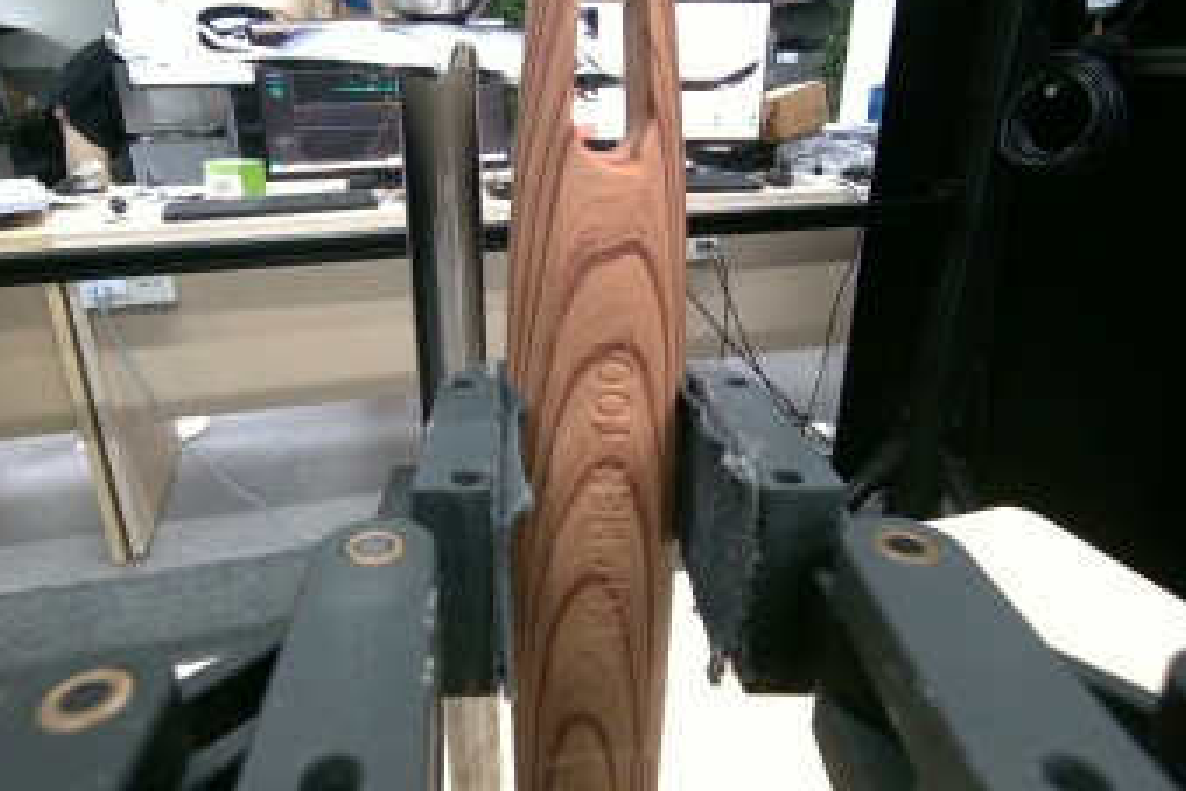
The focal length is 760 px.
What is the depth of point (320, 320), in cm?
156.2
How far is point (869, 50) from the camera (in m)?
2.416
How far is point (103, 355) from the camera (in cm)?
149.4
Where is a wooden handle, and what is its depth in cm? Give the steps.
Position in the image: (596, 351)
Edges: (512, 370), (680, 370)
Span in pixels = 680 − 512 = 168 px
True span ≈ 2.2 cm
Depth = focal length × true span ÷ span in pixels = 760 × 2.2 ÷ 168 = 10.0 cm
